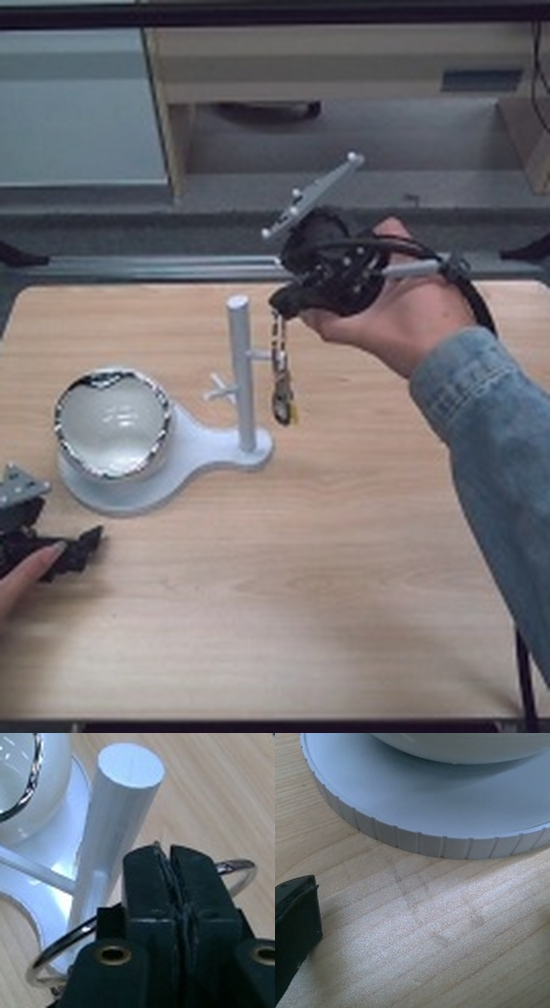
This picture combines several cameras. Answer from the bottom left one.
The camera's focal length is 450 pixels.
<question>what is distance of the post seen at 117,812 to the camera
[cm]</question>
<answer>14 cm</answer>
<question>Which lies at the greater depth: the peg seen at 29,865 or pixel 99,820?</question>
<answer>The peg seen at 29,865</answer>
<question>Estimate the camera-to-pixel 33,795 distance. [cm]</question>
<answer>30 cm</answer>
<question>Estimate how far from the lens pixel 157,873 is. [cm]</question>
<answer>10 cm</answer>
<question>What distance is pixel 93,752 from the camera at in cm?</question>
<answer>44 cm</answer>
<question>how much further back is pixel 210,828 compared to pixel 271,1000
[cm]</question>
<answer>37 cm</answer>
